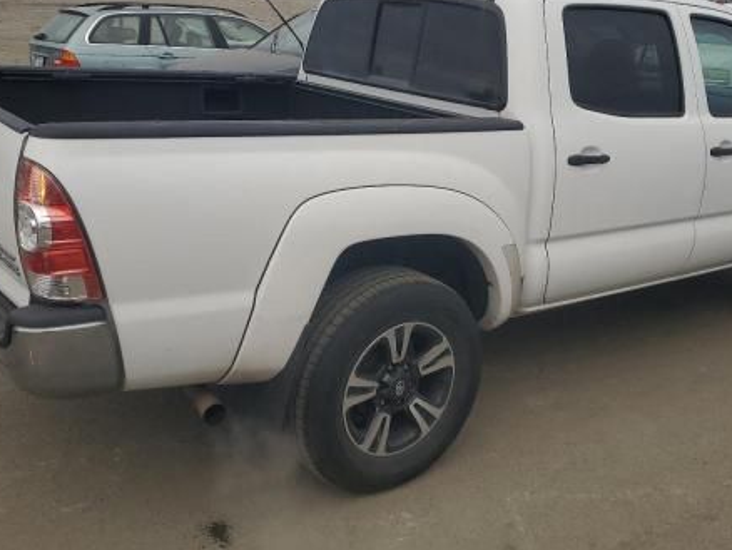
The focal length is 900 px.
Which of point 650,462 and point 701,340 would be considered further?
point 701,340

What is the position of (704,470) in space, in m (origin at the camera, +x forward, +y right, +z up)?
(3.63, 1.37, -0.79)

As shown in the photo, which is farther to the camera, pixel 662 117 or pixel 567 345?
pixel 567 345

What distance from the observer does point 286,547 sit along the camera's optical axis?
3118 millimetres

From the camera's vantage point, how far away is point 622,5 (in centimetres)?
389

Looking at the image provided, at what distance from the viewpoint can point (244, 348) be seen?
2910mm

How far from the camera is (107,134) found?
2.56m

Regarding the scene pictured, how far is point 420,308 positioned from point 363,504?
2.52 ft

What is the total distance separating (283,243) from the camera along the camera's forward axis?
2875 mm

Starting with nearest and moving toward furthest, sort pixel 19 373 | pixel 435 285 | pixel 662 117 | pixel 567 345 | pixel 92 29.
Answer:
pixel 19 373 → pixel 435 285 → pixel 662 117 → pixel 567 345 → pixel 92 29

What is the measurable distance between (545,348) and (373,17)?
1973mm

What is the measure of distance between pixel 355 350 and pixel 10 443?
1563mm

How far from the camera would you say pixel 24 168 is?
8.42 feet

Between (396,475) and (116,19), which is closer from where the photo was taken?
(396,475)

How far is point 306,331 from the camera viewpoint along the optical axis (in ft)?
10.2

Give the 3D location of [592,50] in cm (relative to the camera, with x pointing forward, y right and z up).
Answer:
(374, 96, 95)

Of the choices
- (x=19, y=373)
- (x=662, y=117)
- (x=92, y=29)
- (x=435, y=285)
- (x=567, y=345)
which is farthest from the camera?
(x=92, y=29)

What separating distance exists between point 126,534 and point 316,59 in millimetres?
2604

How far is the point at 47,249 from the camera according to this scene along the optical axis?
2.56 m

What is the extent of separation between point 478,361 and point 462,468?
1.47 feet

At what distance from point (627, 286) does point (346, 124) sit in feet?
5.78

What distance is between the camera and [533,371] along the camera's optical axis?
14.9ft

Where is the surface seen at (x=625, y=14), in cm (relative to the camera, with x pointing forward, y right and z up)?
(393, 116, 117)
